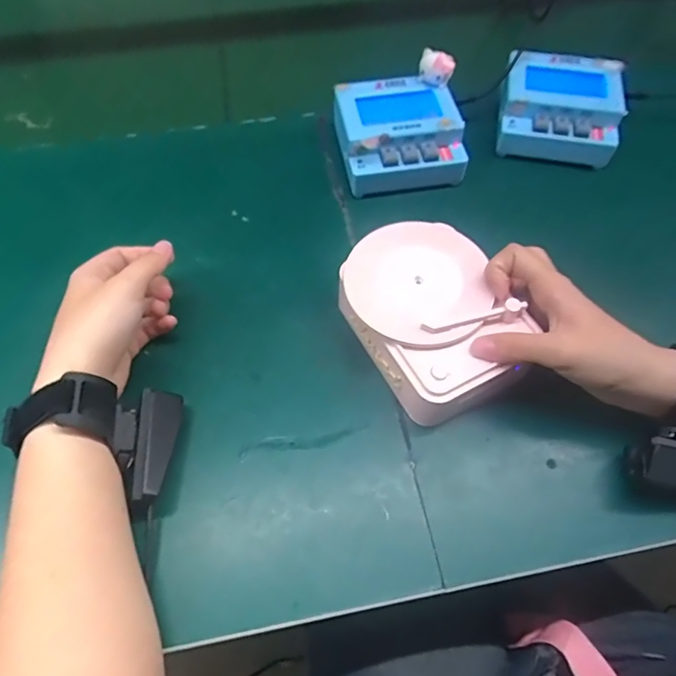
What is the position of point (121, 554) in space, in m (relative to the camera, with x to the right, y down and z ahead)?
(-0.117, 0.117, 0.279)

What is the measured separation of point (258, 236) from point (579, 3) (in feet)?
1.75

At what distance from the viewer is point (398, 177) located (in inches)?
17.62

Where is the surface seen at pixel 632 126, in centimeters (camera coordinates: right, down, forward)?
(27.2, -19.6, 47.7)

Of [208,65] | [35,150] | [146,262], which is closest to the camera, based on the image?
[146,262]

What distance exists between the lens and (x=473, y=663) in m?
0.40

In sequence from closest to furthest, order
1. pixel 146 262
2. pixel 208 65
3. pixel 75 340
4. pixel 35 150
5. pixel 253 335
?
pixel 75 340
pixel 146 262
pixel 253 335
pixel 35 150
pixel 208 65

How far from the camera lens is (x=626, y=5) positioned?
676mm

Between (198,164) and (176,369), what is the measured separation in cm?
20.6

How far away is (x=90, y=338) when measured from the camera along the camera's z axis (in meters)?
0.30

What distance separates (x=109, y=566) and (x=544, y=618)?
0.34 metres

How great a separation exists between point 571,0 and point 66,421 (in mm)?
721

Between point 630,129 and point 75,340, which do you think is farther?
point 630,129

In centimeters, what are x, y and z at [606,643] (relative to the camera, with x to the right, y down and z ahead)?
(20.4, 23.2, 39.2)

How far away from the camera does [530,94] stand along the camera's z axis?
0.45 m

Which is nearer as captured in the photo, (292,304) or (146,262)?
(146,262)

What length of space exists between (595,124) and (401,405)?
0.31 m

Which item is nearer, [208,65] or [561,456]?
[561,456]

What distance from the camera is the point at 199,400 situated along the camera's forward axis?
361 millimetres

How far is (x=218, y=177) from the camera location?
0.46 m

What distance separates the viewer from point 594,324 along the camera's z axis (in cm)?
31.1

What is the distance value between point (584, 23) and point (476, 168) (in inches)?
15.86

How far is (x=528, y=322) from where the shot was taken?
341mm
